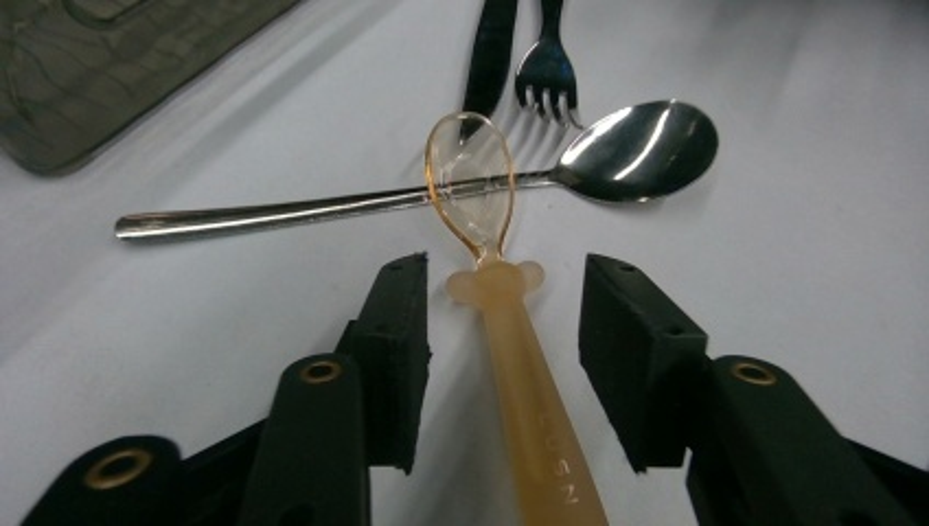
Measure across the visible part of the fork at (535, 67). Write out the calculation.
True size ≈ 2.0 cm
Endpoints: (517, 70), (567, 63)
Size in the image = √((567 − 517)² + (70 − 63)²) = 50 px
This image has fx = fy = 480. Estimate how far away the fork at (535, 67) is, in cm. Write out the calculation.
Depth = focal length × true size / size in the image = 480 × 2.0 / 50 = 19.2 cm
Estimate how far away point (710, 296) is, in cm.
14.3
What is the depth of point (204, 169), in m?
0.149
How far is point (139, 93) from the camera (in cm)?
14.9
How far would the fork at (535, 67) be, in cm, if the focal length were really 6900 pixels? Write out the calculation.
Depth = focal length × true size / size in the image = 6900 × 2.0 / 50 = 276.0 cm
